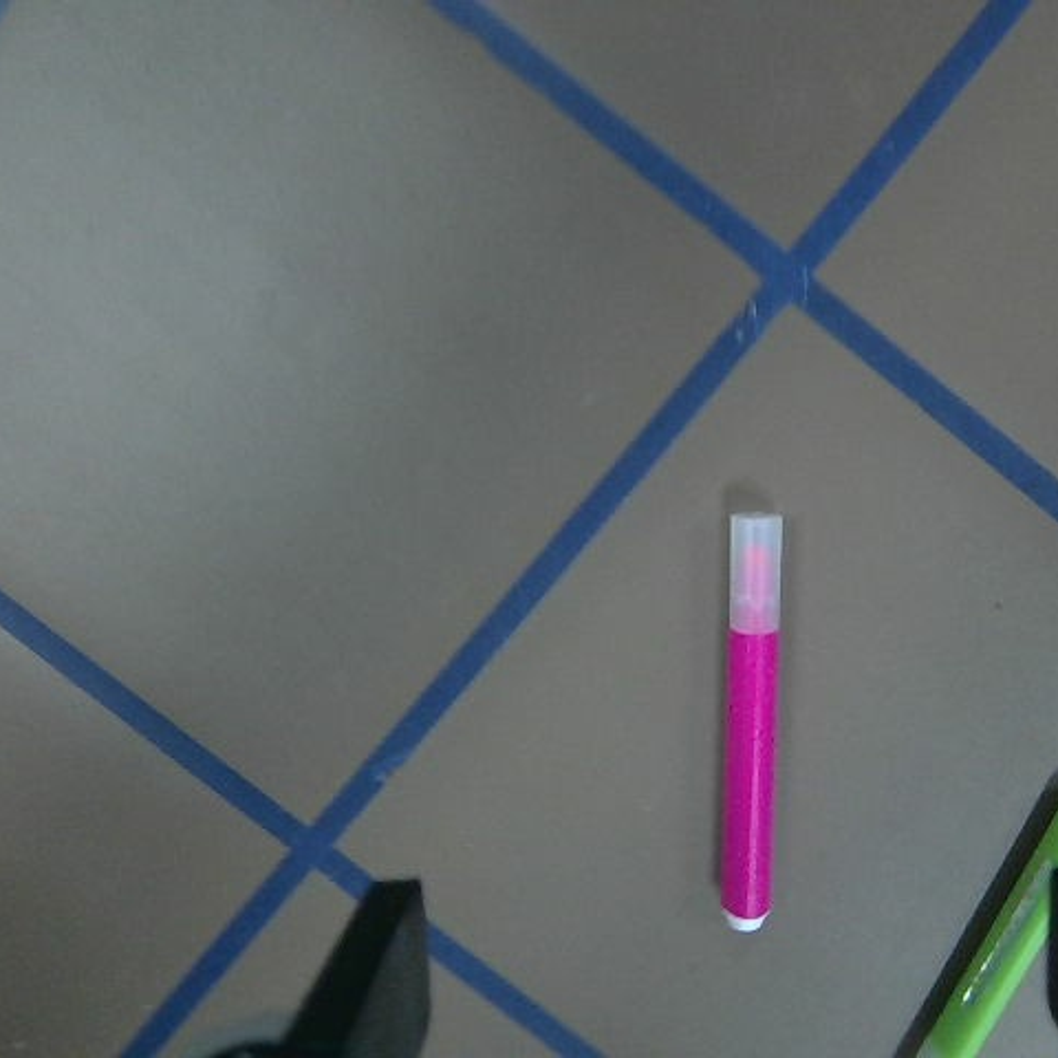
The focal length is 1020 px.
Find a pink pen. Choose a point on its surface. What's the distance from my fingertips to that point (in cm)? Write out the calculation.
Where the fingertips would meet: pixel (732, 905), depth ≈ 16.0 cm
Pink pen: pixel (754, 534), depth ≈ 30.9 cm
Forward = object depth − fingertip depth = 30.9 − 16.0 = 14.9 cm
Right of the fingertips ≈ 1.7 cm
Down from the fingertips ≈ -5.6 cm
Distance = √(forward² + right² + down²) = √(14.9² + 1.7² + (-5.6)²) = 16.0 cm
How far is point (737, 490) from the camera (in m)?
0.313
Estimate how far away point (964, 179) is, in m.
0.297
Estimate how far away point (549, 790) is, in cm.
32.9
